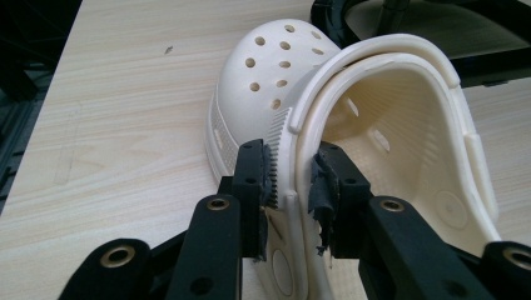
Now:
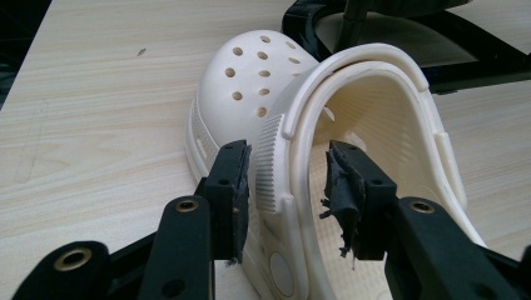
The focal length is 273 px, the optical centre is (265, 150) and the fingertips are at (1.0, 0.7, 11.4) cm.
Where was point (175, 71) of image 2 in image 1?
[202, 69]
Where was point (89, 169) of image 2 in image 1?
[122, 171]
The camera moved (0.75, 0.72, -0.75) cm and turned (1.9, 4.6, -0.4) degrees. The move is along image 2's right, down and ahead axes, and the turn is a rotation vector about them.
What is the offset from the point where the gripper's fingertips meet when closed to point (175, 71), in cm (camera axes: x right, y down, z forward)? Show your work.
Same point in image 1: (202, 69)
Lens distortion: small
Without the rotation = (202, 69) rotated by (-1.9, -4.6, 0.4) degrees = (180, 77)
Disparity in y = 77 - 71 = 6 px, too small to triangulate
Depth by eye: about 27.4 cm
Right of the camera = (x - centre x) * depth / focal length = (175 - 265) * 27.4 / 273 = -9.0 cm
Down from the camera = (y - centre y) * depth / focal length = (71 - 150) * 27.4 / 273 = -7.9 cm
Offset = (right, down, depth) - fingertips = (-9.0, -7.9, 27.4) - (1.0, 0.7, 11.4) = (-10.0, -8.6, 16.0) cm
Would closing now pinch that exact spot? no
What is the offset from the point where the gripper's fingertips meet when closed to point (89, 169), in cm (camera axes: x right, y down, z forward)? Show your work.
Same point in image 1: (122, 171)
Lens distortion: small
Without the rotation = (122, 171) rotated by (-1.9, -4.6, 0.4) degrees = (92, 180)
Disparity in y = 180 - 169 = 11 px
Pixels from centre = 180 - 150 = 30 px
Depth = (focal length * move down - pixels from centre * move ahead) / disparity = (273 * 0.72 - 30 * (-0.75)) / 11 = (196.56 - (-22.5)) / 11 = 219.06 / 11 = 19.9 cm
Right of the camera = (x - centre x) * depth / focal length = (89 - 265) * 19.9 / 273 = -12.8 cm
Down from the camera = (y - centre y) * depth / focal length = (169 - 150) * 19.9 / 273 = 1.4 cm
Offset = (right, down, depth) - fingertips = (-12.8, 1.4, 19.9) - (1.0, 0.7, 11.4) = (-13.8, 0.7, 8.5) cm
Would closing now pinch that exact spot? no
